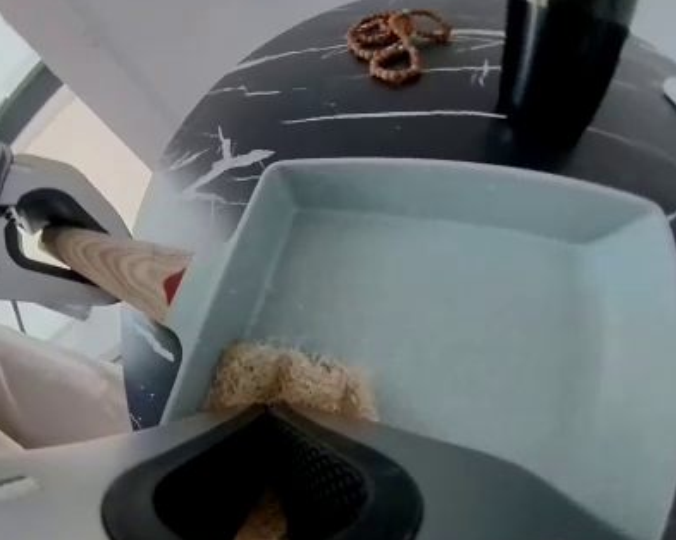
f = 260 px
Prompt: ok so the spot at 251,334 and the spot at 203,430, which one is further away from the camera in this shot
Answer in a sentence.
Response: The more distant is the spot at 251,334.

Prompt: How much greater is the camera distance to the spot at 138,105 than to the spot at 386,222? Tell me briefly.
Response: 0.259 m behind.

Prompt: in the picture how much farther away the spot at 377,100 is than the spot at 184,306
Answer in a sentence.
Response: It's 0.097 m farther away.

Prompt: i need the depth for the spot at 184,126
Answer in a sentence.
Response: It's roughly 0.256 m from the lens.

